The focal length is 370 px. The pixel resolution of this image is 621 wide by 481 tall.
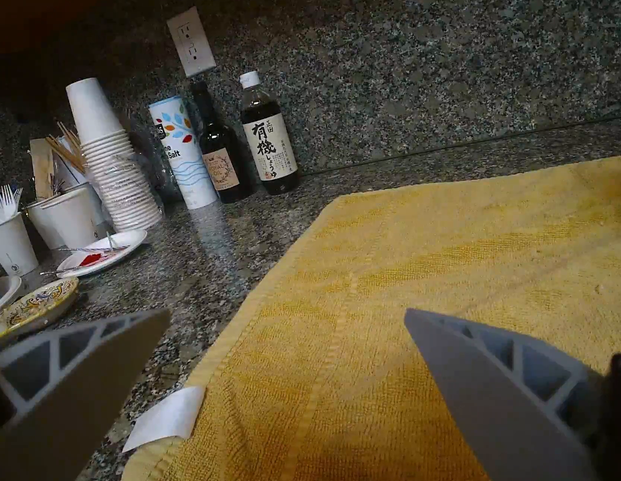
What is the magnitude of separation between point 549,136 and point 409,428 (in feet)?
1.71

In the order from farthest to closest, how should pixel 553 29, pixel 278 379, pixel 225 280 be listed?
pixel 553 29 → pixel 225 280 → pixel 278 379

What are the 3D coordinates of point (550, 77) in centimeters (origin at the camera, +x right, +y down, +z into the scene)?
(36.5, -24.1, 50.5)

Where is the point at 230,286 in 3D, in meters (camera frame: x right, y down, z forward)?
(-0.079, 0.048, 0.364)

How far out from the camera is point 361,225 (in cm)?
40.4

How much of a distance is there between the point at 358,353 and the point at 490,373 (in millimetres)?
161

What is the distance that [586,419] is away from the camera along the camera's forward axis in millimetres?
61

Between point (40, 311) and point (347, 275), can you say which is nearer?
point (347, 275)

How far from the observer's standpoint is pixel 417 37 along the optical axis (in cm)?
52.8

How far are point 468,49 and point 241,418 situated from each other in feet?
1.88

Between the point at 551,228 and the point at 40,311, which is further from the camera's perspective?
the point at 40,311

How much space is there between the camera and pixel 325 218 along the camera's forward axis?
0.45 metres

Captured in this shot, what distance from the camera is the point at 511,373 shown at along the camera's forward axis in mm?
73

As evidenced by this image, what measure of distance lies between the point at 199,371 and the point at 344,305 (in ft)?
0.38

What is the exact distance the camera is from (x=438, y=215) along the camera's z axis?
0.37m

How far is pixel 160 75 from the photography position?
660mm

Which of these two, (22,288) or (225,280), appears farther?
(22,288)

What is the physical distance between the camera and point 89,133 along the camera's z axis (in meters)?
0.58

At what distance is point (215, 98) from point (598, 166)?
1.978 ft

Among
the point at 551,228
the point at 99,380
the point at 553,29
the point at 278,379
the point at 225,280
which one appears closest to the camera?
the point at 99,380

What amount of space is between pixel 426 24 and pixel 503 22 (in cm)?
11.3

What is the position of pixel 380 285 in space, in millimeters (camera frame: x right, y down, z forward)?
(56, 36, 292)

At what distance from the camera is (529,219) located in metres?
0.32
